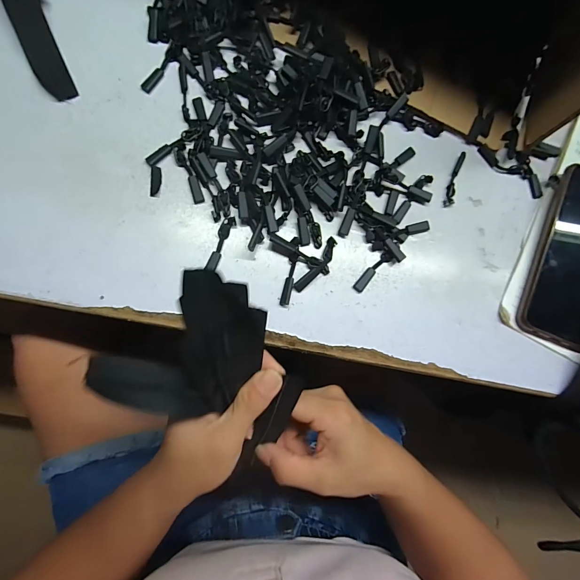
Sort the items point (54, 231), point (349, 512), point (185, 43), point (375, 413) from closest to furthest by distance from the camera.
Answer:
1. point (54, 231)
2. point (185, 43)
3. point (349, 512)
4. point (375, 413)

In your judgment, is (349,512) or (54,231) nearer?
(54,231)

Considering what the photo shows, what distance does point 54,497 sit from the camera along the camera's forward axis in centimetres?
34.9

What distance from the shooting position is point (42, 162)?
0.271 m

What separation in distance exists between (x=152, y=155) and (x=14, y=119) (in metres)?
0.115

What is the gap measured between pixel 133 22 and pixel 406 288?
34.9cm

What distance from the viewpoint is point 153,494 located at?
19.9 centimetres

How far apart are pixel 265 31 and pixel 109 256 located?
248mm

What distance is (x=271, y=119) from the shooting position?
0.298m

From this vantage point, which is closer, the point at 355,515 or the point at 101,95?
the point at 101,95

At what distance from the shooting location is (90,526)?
8.96 inches

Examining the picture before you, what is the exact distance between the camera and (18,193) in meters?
0.263

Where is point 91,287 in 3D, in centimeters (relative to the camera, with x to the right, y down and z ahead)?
(-16.1, -0.2, 26.4)

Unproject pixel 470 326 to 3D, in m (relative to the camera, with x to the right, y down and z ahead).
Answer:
(0.165, 0.033, 0.298)

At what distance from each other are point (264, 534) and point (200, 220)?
291mm

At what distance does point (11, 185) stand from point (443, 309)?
0.382 metres

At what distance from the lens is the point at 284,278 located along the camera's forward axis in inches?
11.12

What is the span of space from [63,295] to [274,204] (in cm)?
18.8

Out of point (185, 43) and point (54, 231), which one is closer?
point (54, 231)

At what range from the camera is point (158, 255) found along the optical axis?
0.275 meters

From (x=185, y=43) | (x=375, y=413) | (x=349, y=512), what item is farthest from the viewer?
(x=375, y=413)

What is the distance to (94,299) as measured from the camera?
262mm

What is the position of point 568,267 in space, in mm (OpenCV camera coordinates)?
(253, -21, 295)
